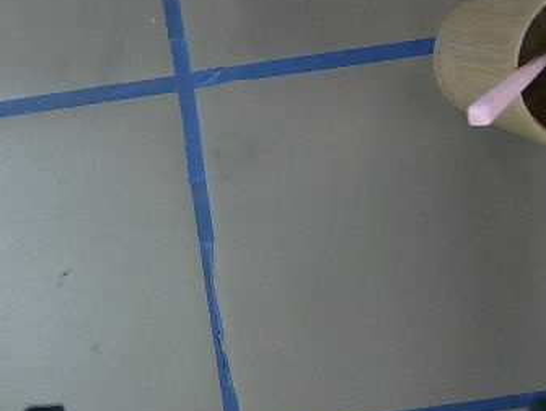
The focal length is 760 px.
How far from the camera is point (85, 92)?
457mm

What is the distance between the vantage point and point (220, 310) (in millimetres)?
494

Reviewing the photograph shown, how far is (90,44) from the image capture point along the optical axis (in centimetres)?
45.0

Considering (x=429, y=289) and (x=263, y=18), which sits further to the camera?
(x=429, y=289)

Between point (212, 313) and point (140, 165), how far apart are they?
0.351 feet

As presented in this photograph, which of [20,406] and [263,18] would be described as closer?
[263,18]

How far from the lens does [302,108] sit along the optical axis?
1.530 feet

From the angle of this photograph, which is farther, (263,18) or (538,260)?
(538,260)

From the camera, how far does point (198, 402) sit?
50.8 centimetres

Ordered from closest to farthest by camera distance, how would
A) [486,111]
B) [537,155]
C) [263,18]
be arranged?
1. [486,111]
2. [263,18]
3. [537,155]

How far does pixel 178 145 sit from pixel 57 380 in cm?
17.5

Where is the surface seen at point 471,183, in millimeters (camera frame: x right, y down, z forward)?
(125, -14, 484)

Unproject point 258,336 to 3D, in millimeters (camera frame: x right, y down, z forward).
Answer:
(-10, 85, 500)

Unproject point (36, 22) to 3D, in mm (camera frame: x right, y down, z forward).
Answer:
(-143, -111, 445)

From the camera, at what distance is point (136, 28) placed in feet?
1.474

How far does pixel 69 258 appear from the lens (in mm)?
481

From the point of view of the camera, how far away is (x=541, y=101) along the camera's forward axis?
17.91 inches

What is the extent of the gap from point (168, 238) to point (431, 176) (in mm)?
170

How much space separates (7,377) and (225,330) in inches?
5.75

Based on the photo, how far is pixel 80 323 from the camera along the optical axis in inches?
19.35

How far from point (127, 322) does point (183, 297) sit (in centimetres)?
3.9

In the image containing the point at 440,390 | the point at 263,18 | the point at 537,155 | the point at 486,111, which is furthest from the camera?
the point at 440,390

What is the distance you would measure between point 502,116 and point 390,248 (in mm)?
143
